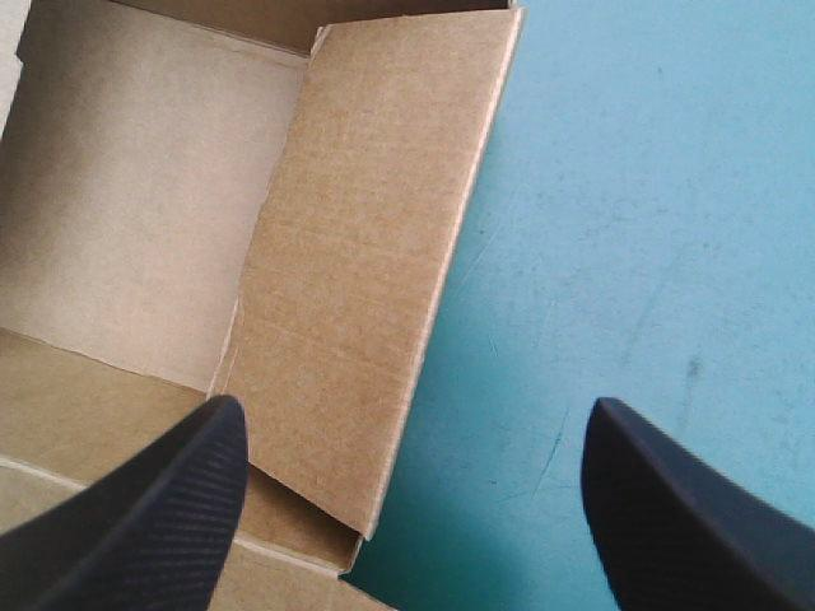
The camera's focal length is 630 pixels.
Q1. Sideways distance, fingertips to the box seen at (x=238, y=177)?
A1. 8.7 cm left

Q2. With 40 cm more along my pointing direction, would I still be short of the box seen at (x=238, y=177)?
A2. No

